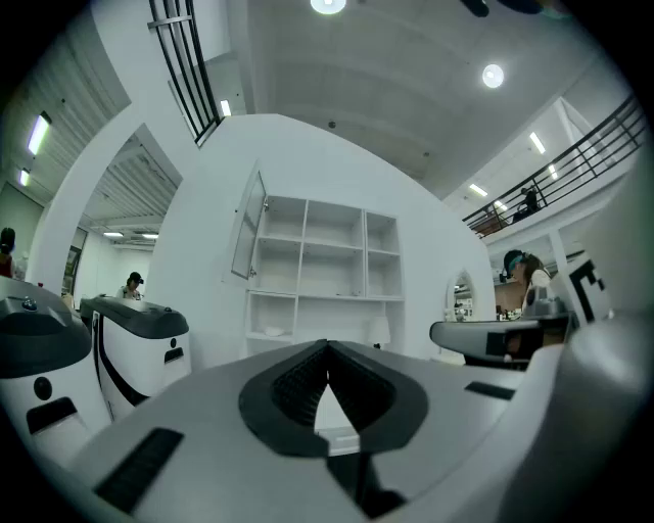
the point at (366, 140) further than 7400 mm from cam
No
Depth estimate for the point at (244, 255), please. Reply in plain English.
712 mm from the camera.
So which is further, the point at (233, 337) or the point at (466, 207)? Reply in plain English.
The point at (466, 207) is the more distant one.
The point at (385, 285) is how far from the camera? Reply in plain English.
Estimated at 1174 mm.
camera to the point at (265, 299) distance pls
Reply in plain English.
It's about 1020 mm away.
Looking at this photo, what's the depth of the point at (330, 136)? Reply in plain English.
The point at (330, 136) sits about 1662 mm away.
